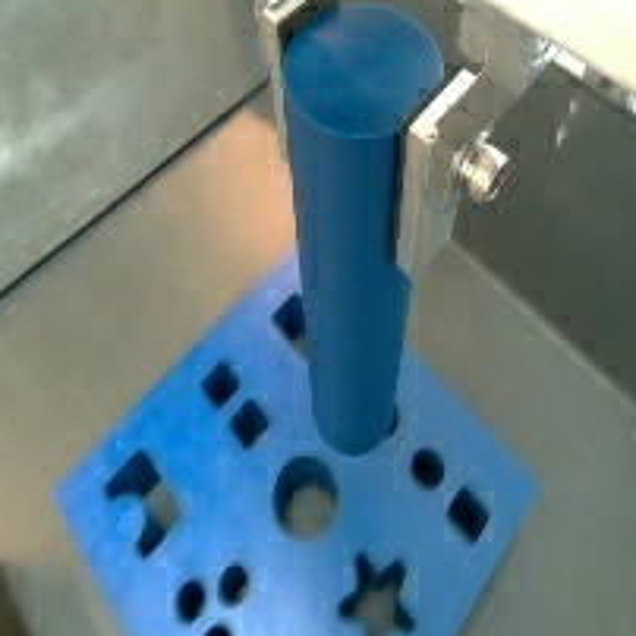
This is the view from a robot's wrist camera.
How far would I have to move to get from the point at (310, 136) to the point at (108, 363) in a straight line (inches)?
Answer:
14 inches
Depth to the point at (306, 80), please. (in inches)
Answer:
5 inches
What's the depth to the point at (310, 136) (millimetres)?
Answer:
117 millimetres
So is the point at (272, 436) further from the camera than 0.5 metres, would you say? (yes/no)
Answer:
no
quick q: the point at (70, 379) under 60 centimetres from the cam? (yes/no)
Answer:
yes
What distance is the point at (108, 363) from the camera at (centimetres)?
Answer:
43 centimetres
